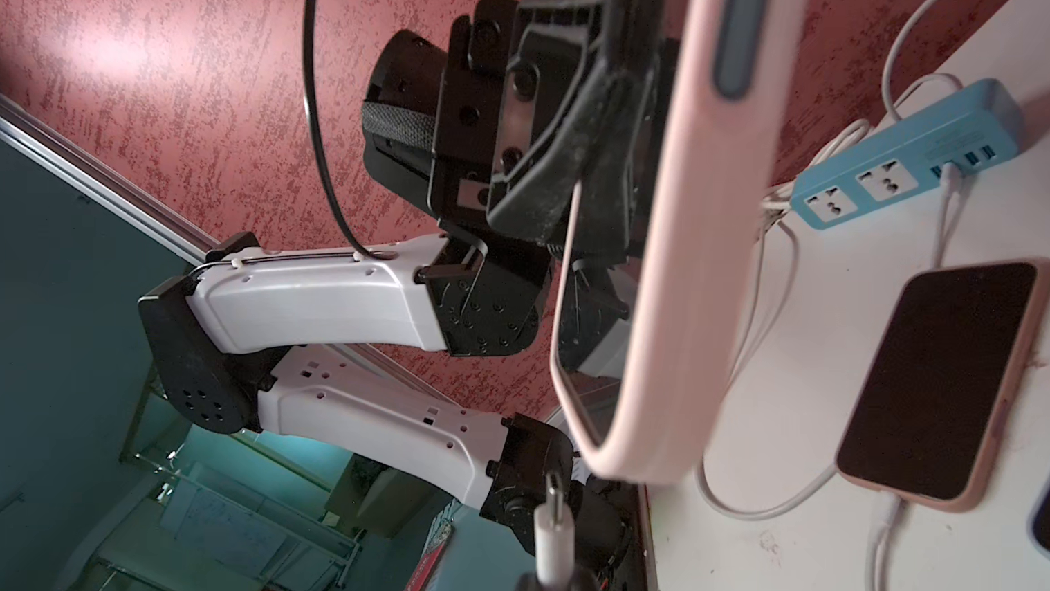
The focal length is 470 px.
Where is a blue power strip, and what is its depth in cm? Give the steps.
Pixel: (966, 130)
Edge pixels: (890, 127), (922, 191)
Span in pixels = √((922 − 890)² + (191 − 127)²) = 72 px
Actual span ≈ 5.5 cm
Depth = focal length × actual span / span in pixels = 470 × 5.5 / 72 = 35.9 cm
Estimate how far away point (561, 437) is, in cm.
42.7
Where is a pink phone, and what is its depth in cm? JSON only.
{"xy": [648, 303], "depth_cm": 5.1}
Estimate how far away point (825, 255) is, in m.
0.44
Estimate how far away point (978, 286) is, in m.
0.29
